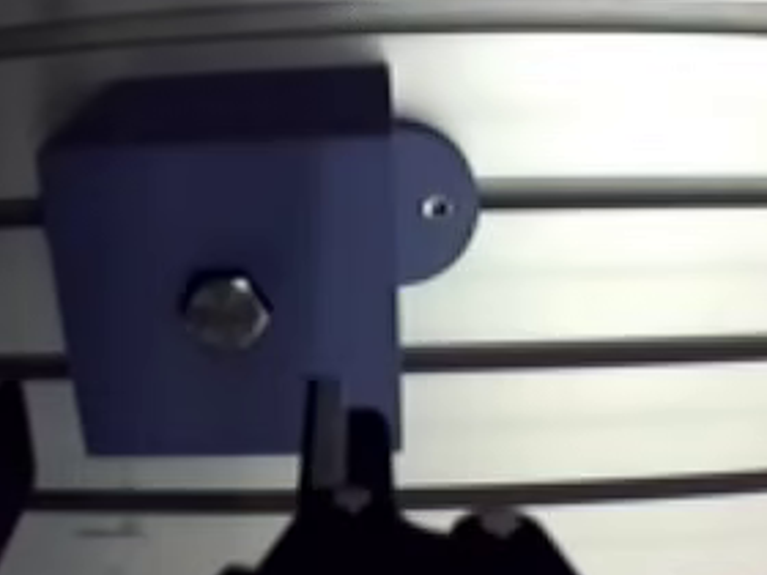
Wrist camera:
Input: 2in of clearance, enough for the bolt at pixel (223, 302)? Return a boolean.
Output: true
